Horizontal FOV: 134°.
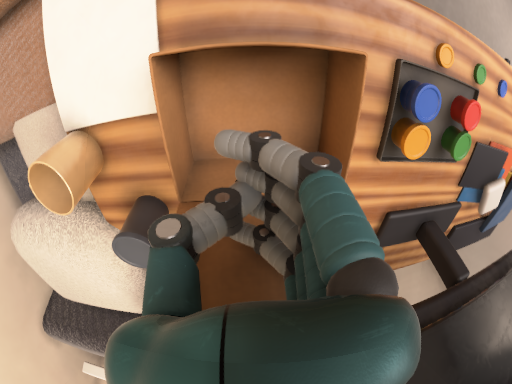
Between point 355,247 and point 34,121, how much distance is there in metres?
0.49

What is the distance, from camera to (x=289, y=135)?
279mm

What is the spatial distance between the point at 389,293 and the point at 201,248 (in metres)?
0.09

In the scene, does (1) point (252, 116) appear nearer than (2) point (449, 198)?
Yes

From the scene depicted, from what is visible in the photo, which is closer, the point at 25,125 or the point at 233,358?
the point at 233,358

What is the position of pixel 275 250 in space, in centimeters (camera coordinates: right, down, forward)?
(1.2, 3.7, 13.4)

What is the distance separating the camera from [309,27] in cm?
19.6

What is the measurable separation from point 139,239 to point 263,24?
29.9 cm

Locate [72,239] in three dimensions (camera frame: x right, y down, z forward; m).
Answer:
(-0.365, 0.094, 0.320)

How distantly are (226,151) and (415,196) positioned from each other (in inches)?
17.30

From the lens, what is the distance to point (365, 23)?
0.19 metres

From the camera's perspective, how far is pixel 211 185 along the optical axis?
24.2 cm

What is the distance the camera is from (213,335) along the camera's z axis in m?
0.03

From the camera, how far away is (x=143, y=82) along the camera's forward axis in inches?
8.45

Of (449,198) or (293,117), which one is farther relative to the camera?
(449,198)

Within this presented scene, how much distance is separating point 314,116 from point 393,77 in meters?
0.13

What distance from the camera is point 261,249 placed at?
14.1 cm

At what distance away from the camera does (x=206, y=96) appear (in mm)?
239

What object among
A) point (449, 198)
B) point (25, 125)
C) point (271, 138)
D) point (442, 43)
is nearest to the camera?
point (271, 138)

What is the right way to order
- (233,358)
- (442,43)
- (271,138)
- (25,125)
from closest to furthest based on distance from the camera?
(233,358), (271,138), (442,43), (25,125)

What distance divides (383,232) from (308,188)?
42.4 cm

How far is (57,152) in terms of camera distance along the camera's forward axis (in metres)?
0.19

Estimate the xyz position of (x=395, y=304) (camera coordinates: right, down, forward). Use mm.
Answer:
(28, 22, 33)
